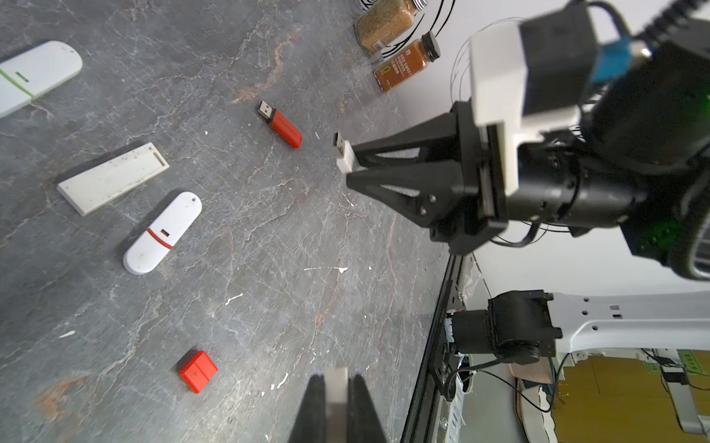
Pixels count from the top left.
Q1. Give the depth of the small white cover at column 336, row 392 relative to the camera. Tell me briefly.
A1. About 3.3 inches from the camera.

Q2. Distance, the point at column 141, row 258 to the small white cover at column 336, row 392? Tell me briefly.
A2. The distance is about 5.6 inches.

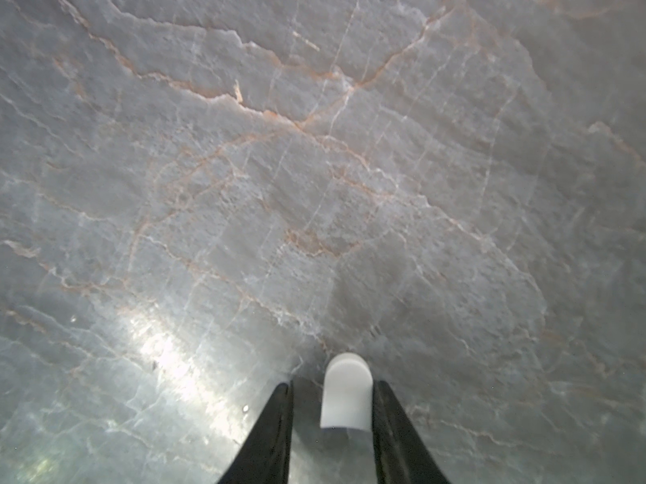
Q3. Give the depth of the small white rounded usb cover at column 347, row 393 relative to the camera. Tell me briefly.
A3. About 3.6 inches from the camera.

Q4. Distance, the point at column 277, row 160 to the small white rounded usb cover at column 347, row 393? Tell me briefly.
A4. The distance is about 3.1 inches.

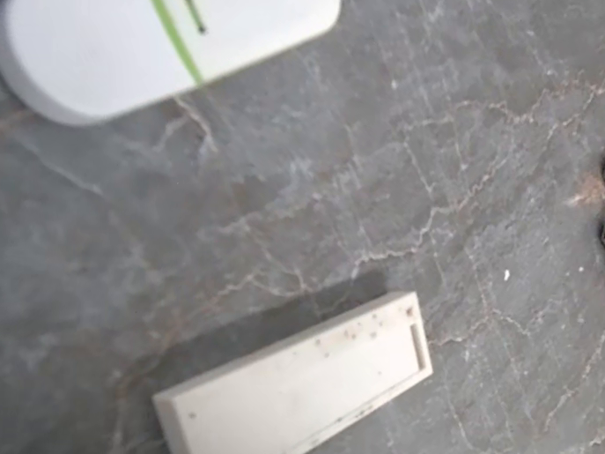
Q5. Give the depth of the flat white rectangular drive at column 298, row 395 relative to the camera. Tell me briefly.
A5. About 4.0 inches from the camera.

Q6. Distance, the flat white rectangular drive at column 298, row 395 to the point at column 290, row 270? Tell me briefly.
A6. The distance is about 0.9 inches.

